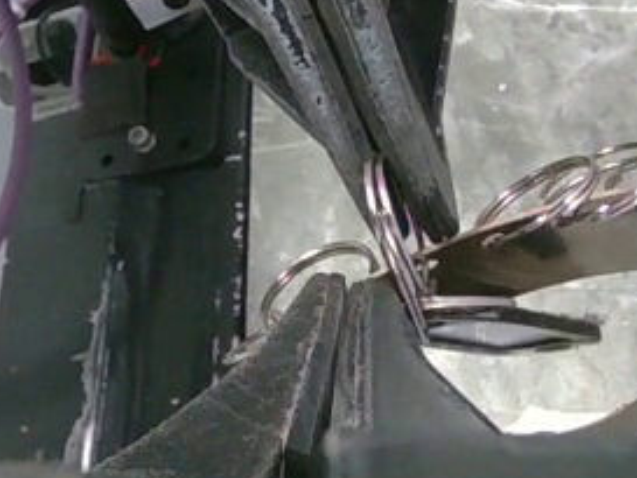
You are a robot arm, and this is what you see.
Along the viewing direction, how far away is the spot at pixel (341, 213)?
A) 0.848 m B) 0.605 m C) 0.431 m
C
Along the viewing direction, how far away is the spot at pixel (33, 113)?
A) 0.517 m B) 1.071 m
A
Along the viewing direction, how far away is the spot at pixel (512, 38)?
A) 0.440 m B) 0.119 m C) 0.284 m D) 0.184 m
A
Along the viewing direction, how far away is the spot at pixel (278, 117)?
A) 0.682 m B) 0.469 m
B
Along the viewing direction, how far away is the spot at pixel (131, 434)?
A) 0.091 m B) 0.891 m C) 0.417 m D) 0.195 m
C
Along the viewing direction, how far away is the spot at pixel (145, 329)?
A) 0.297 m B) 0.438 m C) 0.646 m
B
